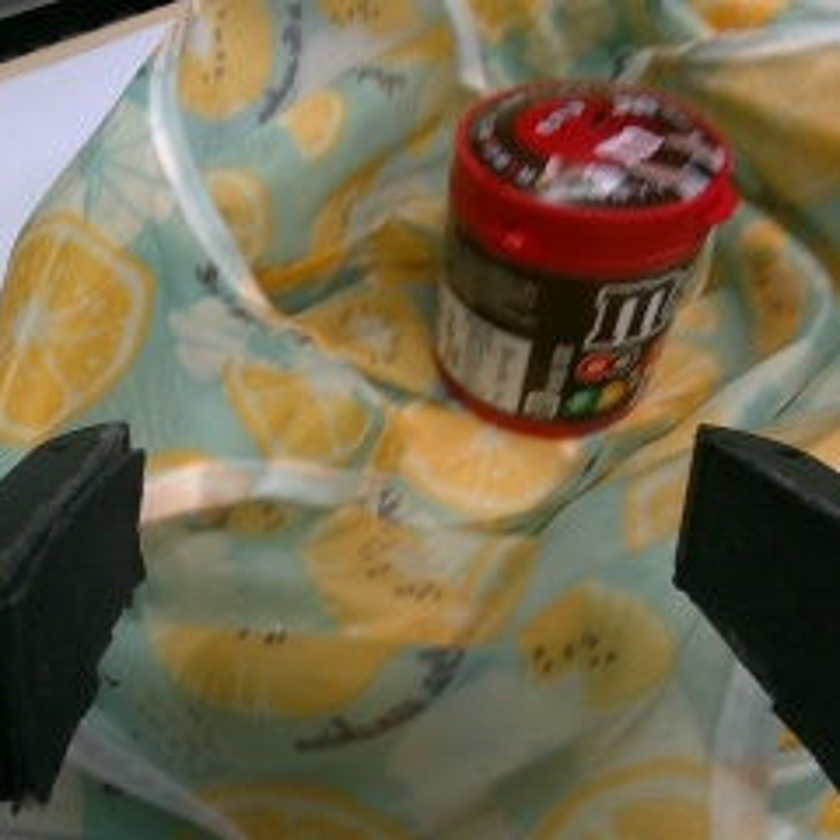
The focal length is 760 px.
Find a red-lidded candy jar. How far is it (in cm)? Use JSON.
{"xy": [572, 257], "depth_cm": 16.8}
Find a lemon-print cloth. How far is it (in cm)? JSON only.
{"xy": [337, 645], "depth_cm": 11.1}
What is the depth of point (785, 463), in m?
0.081
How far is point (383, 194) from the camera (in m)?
0.225
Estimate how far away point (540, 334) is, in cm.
18.6
